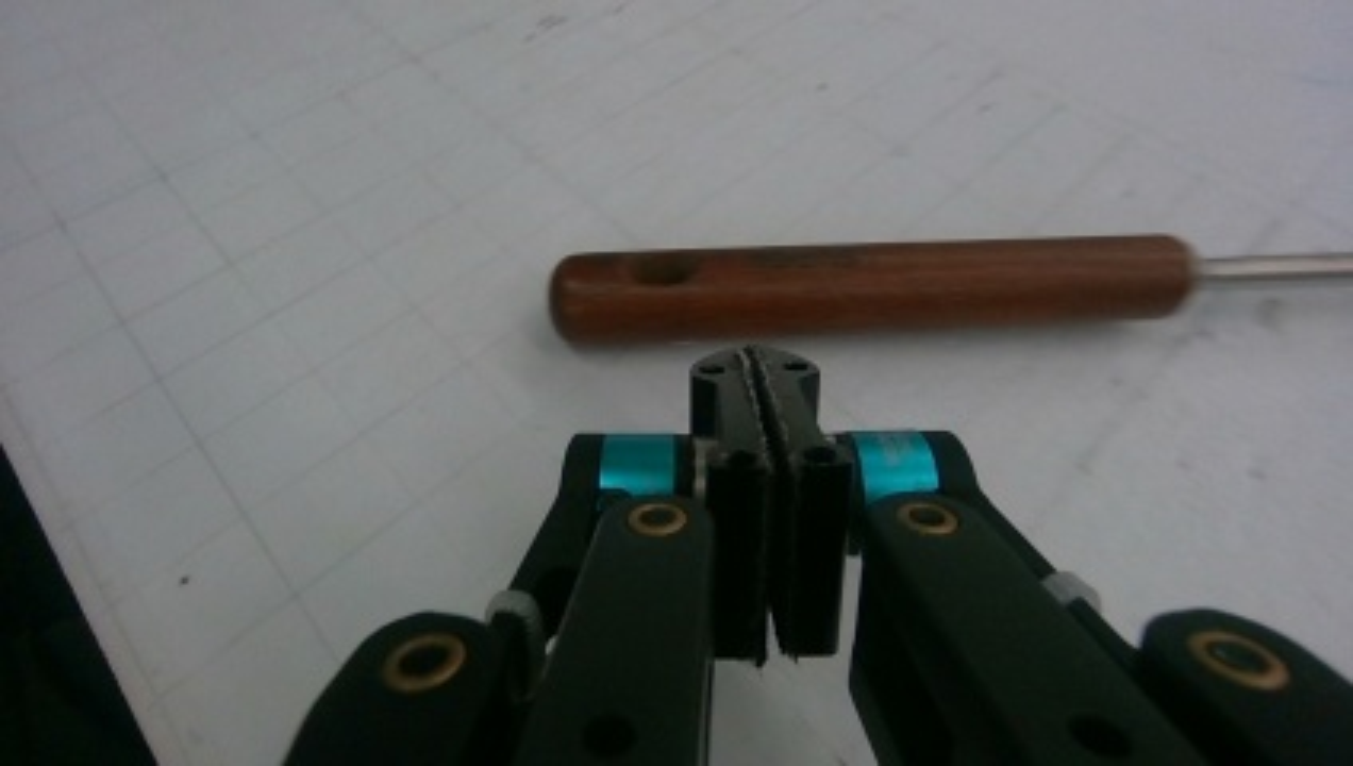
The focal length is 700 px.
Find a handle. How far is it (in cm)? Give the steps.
Pixel: (987, 282)
Opposite edges: (550, 300), (1191, 275)
Size in pixels = √((1191 - 550)² + (300 - 275)²) = 641 px
Physical size ≈ 12.8 cm
Depth = focal length · physical size / size in pixels = 700 · 12.8 / 641 = 14.0 cm
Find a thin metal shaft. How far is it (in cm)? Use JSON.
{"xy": [1325, 266], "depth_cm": 15.7}
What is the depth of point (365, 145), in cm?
17.8
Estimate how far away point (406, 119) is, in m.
0.183
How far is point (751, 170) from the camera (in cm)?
17.4
